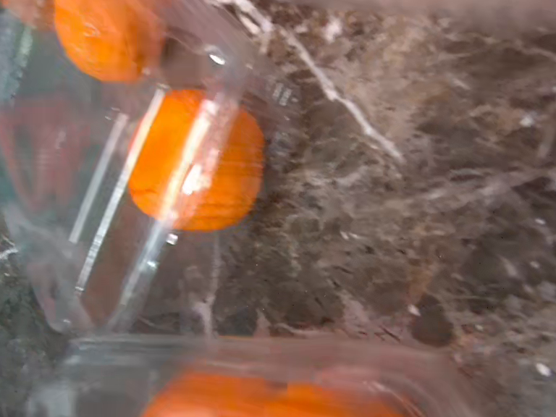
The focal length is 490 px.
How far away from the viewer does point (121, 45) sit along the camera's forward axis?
0.719 ft

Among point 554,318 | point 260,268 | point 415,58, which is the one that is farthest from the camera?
point 260,268

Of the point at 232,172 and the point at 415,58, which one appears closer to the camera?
the point at 415,58

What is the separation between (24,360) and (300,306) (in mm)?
285

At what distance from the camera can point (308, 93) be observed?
0.21 m

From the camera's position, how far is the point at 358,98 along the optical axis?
19.2 cm

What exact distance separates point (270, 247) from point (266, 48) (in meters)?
0.09

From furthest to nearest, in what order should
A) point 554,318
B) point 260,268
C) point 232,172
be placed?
point 260,268 > point 232,172 > point 554,318

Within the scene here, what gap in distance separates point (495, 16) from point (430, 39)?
24 mm

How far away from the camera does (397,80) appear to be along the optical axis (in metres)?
0.18

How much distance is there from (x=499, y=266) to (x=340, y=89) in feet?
0.30

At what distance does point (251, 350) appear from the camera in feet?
0.75

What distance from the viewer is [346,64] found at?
198mm

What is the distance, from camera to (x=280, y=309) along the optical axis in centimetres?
21.6

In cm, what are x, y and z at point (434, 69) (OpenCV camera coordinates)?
(5.7, -4.6, 16.9)

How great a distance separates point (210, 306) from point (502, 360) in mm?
147

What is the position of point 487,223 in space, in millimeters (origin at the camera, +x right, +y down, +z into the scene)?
(70, 5, 152)

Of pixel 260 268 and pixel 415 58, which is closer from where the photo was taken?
pixel 415 58

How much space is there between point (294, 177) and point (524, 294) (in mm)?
107

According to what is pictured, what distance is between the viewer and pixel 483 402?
0.490 ft

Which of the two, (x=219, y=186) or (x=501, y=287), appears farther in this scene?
(x=219, y=186)

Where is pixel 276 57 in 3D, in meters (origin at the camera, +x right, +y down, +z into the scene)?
(0.001, -0.064, 0.227)

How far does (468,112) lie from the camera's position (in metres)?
0.16
